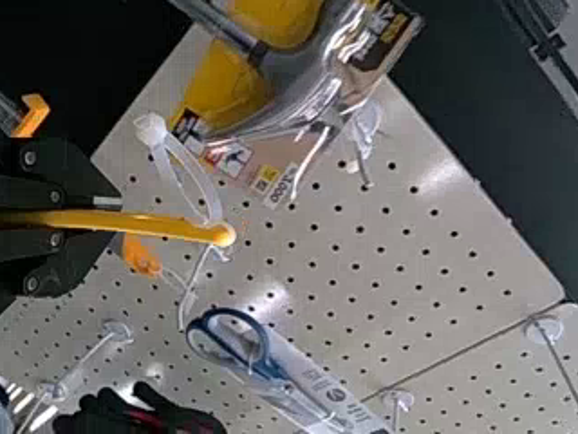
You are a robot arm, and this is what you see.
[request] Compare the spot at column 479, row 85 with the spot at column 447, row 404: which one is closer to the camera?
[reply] the spot at column 479, row 85
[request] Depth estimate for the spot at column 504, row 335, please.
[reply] 0.396 metres
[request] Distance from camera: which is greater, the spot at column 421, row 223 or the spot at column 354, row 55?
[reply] the spot at column 421, row 223
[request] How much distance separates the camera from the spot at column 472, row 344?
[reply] 0.407 metres
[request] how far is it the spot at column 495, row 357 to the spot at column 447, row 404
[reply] 0.087 metres
